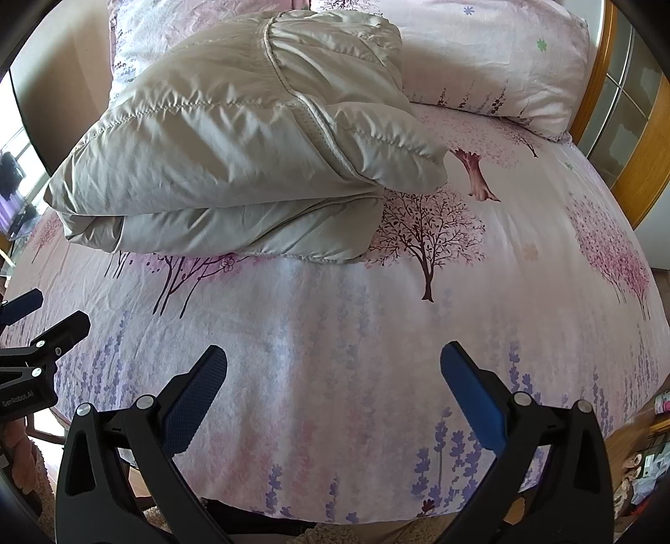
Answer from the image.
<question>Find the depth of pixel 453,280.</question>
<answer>I'd estimate 0.176 m.</answer>
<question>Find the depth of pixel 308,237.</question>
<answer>I'd estimate 0.163 m.</answer>
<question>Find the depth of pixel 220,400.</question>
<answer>I'd estimate 0.131 m.</answer>
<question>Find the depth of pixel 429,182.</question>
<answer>I'd estimate 0.128 m.</answer>
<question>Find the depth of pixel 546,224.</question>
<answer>I'd estimate 0.211 m.</answer>
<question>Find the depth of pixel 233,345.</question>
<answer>I'd estimate 0.151 m.</answer>
